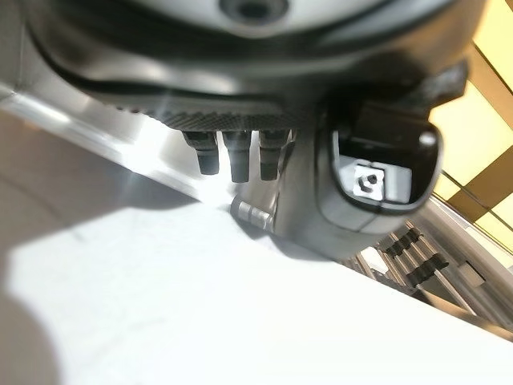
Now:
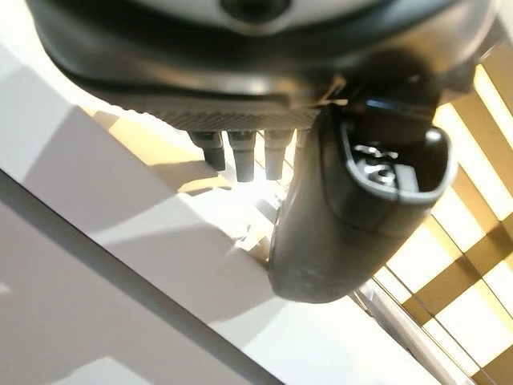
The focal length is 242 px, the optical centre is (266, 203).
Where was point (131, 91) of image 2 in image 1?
on the gripper
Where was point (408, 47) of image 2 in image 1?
on the gripper
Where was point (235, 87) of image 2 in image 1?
moved
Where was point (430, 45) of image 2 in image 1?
on the gripper
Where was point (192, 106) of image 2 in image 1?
on the gripper
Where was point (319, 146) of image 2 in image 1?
on the gripper
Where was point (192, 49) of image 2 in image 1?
on the gripper
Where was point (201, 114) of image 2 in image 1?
on the gripper
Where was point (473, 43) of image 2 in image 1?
on the gripper
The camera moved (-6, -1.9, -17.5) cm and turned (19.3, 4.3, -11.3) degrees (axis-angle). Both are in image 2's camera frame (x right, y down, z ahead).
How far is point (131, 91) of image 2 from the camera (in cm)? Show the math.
Match in image 1: it moves with the camera, so can't triangulate
Depth ≈ 5.6 cm
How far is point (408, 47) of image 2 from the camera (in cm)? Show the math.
Match in image 1: it moves with the camera, so can't triangulate
Depth ≈ 4.5 cm
